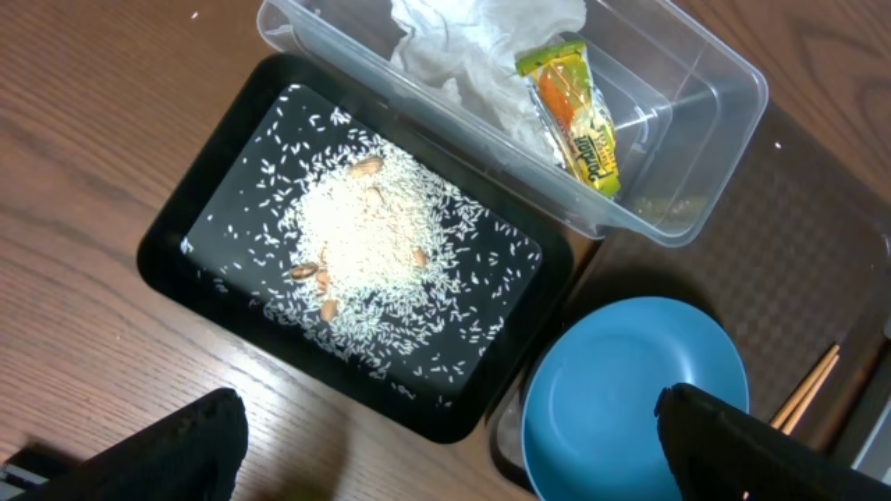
Query: In order to align with the black tray at (171, 272), should the arm translate left or right?
[A] right
[B] left
Result: [B]
Query: how far left right up down to get on the green-and-orange wrapper
[A] 9 centimetres to the right, 3 centimetres up
[B] 9 centimetres to the left, 3 centimetres down
[C] 9 centimetres to the right, 3 centimetres down
[D] 9 centimetres to the left, 3 centimetres up
Result: [A]
Query: How should the TCP move, along its own three axes, to reach the white napkin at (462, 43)?
[A] 1 centimetre to the right, 6 centimetres down, 30 centimetres forward
[B] 1 centimetre to the right, 6 centimetres up, 30 centimetres forward
Result: [B]
Query: Determine the axial distance between the fingertips and the black tray at (171, 272).
[A] 216 centimetres
[B] 22 centimetres
[C] 101 centimetres
[D] 47 centimetres
Result: [B]
Query: Forward distance along the gripper's axis, fingertips to the green-and-orange wrapper?
[A] 28 centimetres
[B] 15 centimetres
Result: [A]
